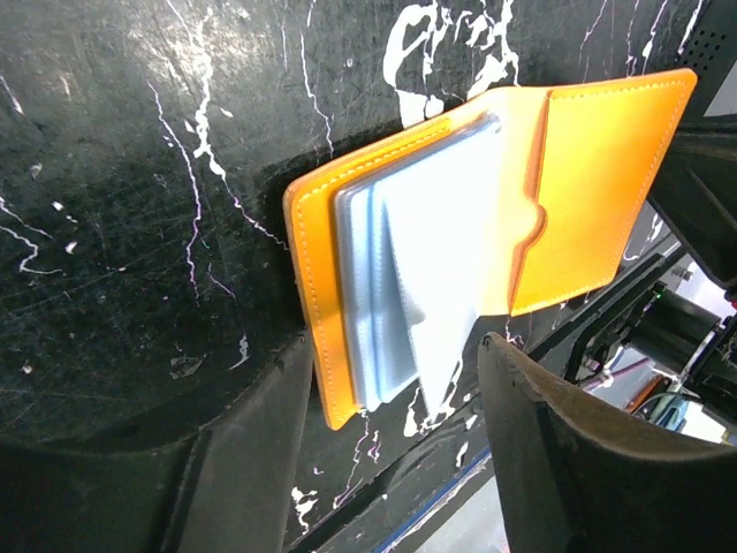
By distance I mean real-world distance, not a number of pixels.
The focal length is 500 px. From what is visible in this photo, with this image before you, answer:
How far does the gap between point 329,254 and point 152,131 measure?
0.179 feet

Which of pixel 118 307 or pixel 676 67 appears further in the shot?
pixel 676 67

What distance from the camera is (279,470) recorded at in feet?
0.375

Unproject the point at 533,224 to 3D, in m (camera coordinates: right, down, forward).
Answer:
(0.064, -0.020, 0.190)

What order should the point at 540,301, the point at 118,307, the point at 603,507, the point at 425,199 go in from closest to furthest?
1. the point at 603,507
2. the point at 118,307
3. the point at 425,199
4. the point at 540,301

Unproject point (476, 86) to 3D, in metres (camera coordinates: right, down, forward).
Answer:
(0.034, -0.059, 0.154)

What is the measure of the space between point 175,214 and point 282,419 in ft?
0.171

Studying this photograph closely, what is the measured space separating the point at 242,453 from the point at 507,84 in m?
0.139

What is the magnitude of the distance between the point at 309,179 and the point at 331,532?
0.213 m

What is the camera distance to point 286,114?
11.7 centimetres

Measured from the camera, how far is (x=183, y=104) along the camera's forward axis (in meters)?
0.101

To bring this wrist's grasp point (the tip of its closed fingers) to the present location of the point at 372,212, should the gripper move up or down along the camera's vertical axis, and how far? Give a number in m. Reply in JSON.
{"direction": "up", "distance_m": 0.036}

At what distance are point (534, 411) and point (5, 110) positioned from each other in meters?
0.102

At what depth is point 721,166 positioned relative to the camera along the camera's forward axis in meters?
0.185

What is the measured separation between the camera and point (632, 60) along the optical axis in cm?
21.1

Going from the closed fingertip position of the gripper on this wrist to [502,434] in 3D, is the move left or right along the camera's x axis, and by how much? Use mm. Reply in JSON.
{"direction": "right", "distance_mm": 24}

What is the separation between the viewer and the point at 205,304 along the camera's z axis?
130 millimetres

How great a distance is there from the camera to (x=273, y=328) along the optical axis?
0.151 meters

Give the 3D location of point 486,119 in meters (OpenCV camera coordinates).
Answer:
(0.037, -0.049, 0.153)

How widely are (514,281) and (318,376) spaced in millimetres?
95

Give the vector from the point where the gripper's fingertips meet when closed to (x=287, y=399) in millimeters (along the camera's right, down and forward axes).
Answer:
(-27, 10, -29)

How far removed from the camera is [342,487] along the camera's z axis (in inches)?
9.37

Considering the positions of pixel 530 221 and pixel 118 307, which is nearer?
pixel 118 307

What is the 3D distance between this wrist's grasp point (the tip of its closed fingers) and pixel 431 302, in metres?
0.023

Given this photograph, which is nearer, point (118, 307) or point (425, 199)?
point (118, 307)

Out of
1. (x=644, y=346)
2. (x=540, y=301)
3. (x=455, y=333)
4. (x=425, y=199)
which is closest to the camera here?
(x=425, y=199)

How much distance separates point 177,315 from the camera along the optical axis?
0.414ft
